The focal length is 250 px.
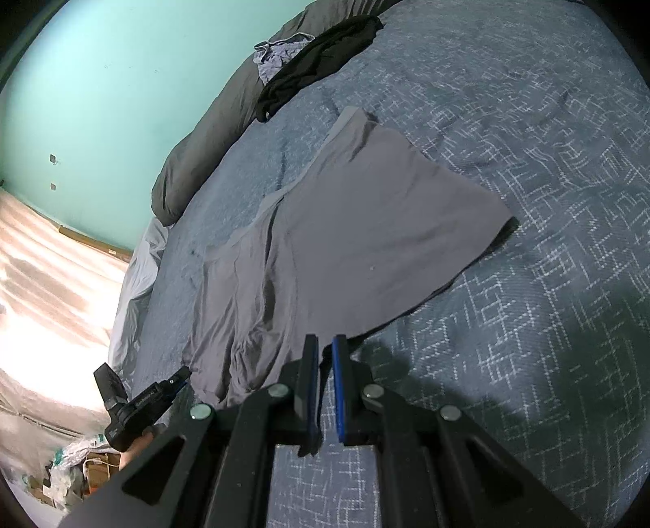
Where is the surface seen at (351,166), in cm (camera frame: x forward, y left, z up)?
(21.1, -2.3, 10.2)

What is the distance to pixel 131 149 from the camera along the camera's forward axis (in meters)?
0.959

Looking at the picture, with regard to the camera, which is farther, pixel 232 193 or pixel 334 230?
pixel 232 193

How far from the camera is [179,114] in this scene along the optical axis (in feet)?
2.913

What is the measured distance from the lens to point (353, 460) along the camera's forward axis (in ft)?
0.370

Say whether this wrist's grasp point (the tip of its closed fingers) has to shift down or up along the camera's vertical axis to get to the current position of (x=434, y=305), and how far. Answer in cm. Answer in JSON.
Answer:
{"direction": "up", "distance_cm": 2.4}

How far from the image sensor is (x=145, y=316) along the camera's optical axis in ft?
2.990

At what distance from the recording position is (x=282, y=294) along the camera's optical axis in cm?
21.4

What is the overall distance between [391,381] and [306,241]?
5.45 inches

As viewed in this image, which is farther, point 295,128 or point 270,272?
point 295,128

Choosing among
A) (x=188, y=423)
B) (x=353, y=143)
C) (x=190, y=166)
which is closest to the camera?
(x=188, y=423)

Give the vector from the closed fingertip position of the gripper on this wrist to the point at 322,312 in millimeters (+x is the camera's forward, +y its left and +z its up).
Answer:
(45, 3, 14)

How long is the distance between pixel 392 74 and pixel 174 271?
0.737 m

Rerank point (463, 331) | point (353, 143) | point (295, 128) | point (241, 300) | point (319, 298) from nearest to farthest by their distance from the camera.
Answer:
1. point (463, 331)
2. point (319, 298)
3. point (353, 143)
4. point (241, 300)
5. point (295, 128)

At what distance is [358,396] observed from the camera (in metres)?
0.081

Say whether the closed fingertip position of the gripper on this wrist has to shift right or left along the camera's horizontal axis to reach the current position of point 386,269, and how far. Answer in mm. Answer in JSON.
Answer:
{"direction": "right", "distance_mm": 35}

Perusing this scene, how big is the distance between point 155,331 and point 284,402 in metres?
0.740

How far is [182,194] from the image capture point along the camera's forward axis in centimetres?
93.5

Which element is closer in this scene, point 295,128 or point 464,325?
point 464,325

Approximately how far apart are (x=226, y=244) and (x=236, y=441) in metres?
0.361

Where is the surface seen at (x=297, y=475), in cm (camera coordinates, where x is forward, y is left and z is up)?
(13.3, 1.9, -13.2)

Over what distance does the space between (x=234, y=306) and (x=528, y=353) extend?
0.276 metres

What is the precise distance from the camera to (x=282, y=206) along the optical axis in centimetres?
26.5

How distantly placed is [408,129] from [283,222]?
0.150 metres

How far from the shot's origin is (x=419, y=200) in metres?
0.149

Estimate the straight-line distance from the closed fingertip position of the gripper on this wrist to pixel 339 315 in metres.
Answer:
0.036

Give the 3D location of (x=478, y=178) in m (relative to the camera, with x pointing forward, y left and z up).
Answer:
(0.125, -0.094, 0.063)
